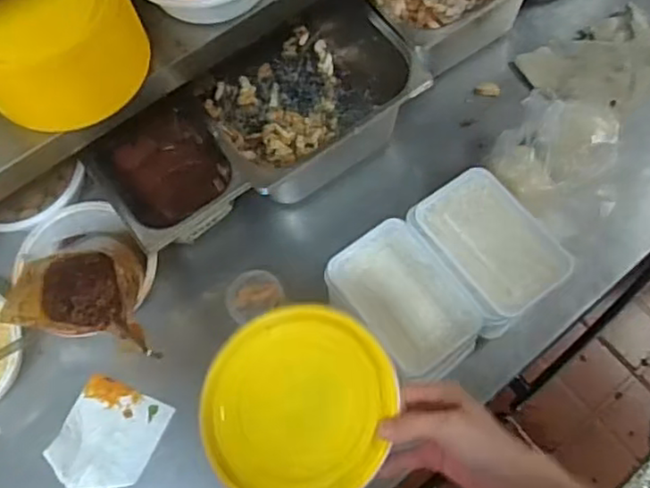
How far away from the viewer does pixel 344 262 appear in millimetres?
748

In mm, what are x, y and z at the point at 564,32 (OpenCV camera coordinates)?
(380, -334, 991)

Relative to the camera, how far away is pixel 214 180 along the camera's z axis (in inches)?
34.23

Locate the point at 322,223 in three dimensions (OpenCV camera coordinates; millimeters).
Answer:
(-2, -30, 941)

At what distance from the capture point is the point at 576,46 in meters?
0.96

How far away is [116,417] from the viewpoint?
0.81 metres

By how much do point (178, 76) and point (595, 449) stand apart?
1326mm

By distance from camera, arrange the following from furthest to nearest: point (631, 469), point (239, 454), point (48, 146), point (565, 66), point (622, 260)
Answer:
1. point (631, 469)
2. point (565, 66)
3. point (622, 260)
4. point (48, 146)
5. point (239, 454)

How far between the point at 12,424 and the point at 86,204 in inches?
11.11

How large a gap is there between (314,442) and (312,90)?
57.5cm

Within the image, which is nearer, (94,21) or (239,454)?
(239,454)

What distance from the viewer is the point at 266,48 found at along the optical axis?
39.09 inches

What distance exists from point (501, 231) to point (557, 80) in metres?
0.34

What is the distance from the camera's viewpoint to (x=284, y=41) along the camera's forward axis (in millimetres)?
995

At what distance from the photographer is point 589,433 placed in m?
1.55

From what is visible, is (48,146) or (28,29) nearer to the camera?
(28,29)

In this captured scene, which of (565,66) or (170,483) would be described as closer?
(170,483)

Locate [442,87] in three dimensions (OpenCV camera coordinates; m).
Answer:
(0.178, -0.237, 0.961)

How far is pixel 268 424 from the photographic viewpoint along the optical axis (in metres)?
0.56

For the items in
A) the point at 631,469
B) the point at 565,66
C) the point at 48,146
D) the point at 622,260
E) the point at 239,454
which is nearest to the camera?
the point at 239,454

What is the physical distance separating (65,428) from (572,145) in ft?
2.33

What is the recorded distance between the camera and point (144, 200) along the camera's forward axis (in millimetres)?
864

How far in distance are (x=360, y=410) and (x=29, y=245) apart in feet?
1.70
